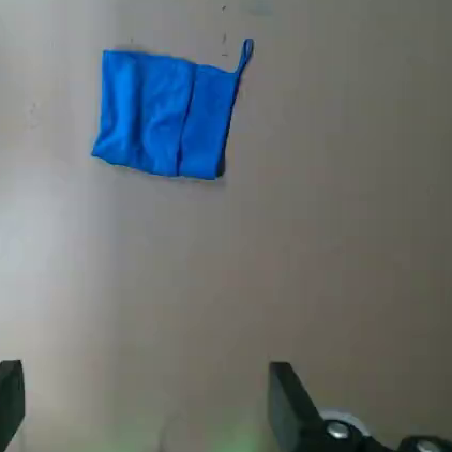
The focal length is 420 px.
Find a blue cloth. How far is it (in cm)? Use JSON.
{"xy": [166, 106], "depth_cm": 54.0}
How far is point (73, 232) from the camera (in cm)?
58.5
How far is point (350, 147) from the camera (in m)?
0.550
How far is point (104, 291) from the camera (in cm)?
60.0
